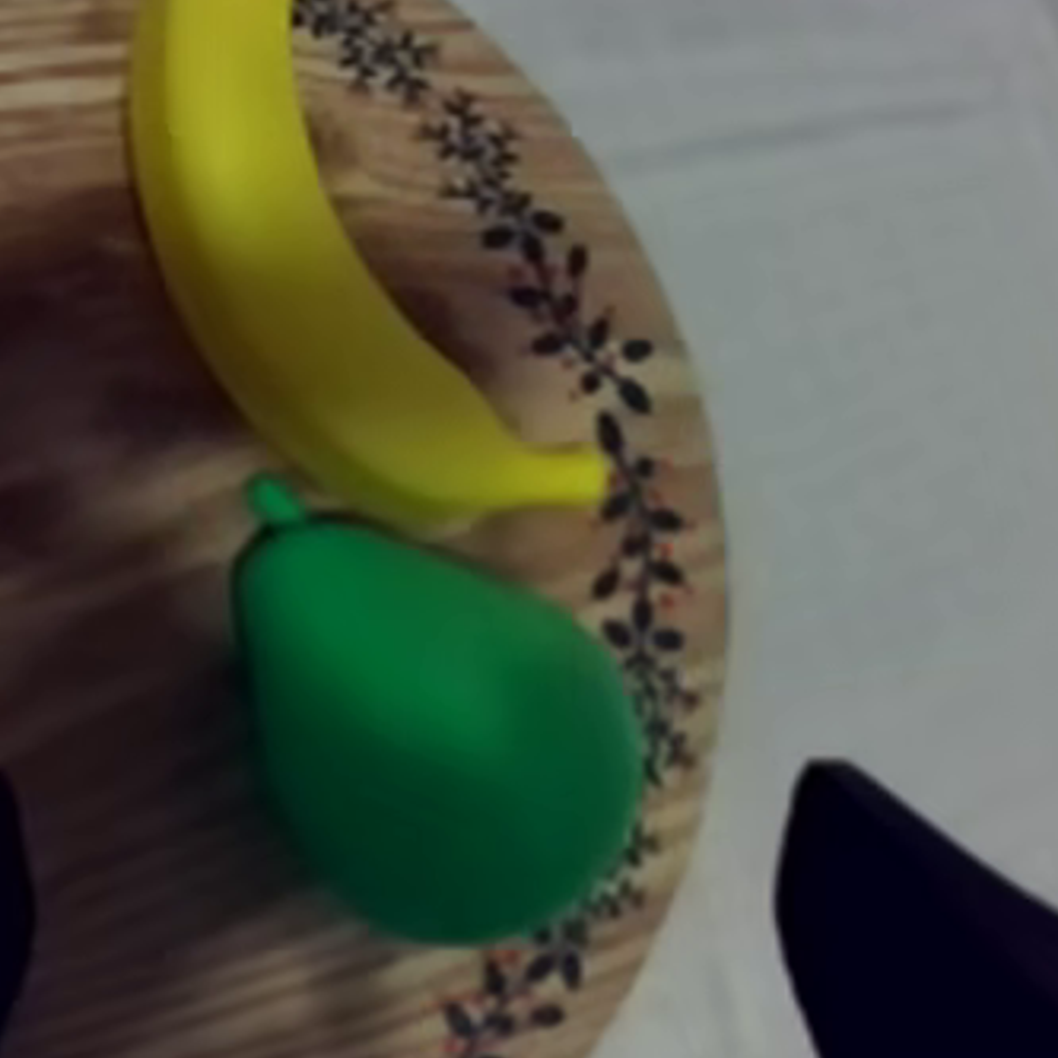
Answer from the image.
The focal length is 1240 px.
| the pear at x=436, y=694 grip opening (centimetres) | 6.5 |
